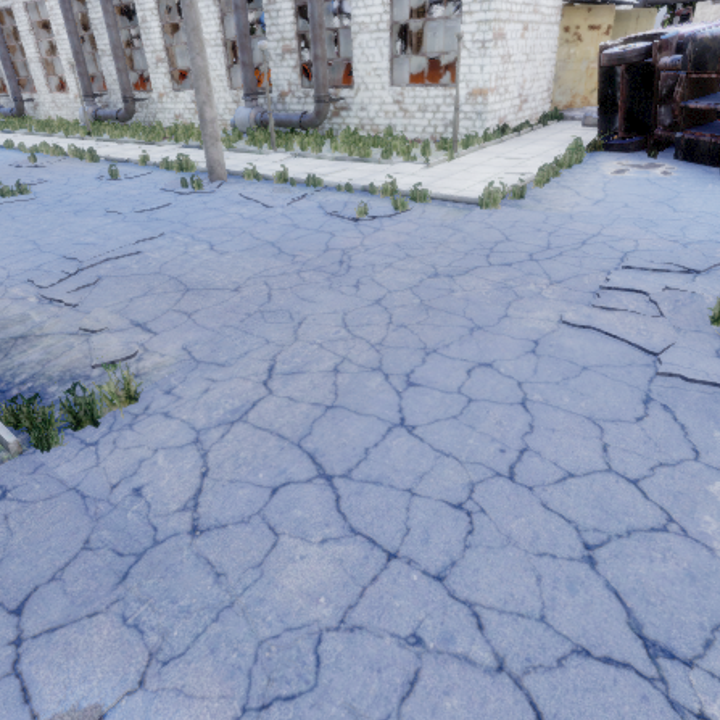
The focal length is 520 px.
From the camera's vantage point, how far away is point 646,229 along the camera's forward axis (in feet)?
28.2

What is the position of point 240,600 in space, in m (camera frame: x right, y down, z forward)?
(-0.70, 1.39, 3.09)

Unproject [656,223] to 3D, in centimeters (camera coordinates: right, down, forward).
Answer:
(513, -240, 889)

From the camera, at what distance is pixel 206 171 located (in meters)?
14.9

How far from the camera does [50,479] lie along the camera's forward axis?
13.2 feet

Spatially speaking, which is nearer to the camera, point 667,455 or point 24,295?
point 667,455

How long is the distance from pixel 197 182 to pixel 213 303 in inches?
291

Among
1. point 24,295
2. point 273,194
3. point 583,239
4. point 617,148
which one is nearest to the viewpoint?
point 24,295

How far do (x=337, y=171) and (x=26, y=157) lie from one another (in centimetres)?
1395

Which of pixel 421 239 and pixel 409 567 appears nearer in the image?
pixel 409 567

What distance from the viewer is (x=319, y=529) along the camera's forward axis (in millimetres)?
3514

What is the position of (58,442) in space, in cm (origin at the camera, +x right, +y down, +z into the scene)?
(-253, 68, 433)

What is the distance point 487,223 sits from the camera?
9.32 metres

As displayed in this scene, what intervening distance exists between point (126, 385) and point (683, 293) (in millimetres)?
6267

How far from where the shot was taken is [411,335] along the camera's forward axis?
227 inches

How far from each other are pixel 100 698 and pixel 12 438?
244cm

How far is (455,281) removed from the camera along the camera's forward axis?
705 centimetres

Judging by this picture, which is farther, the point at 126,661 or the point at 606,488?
the point at 606,488

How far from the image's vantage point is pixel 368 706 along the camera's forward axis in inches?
102

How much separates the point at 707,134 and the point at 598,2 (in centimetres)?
1335

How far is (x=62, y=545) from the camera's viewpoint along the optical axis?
3474 millimetres

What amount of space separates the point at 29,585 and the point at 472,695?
265 cm

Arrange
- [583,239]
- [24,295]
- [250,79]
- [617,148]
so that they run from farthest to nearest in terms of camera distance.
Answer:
[250,79], [617,148], [583,239], [24,295]
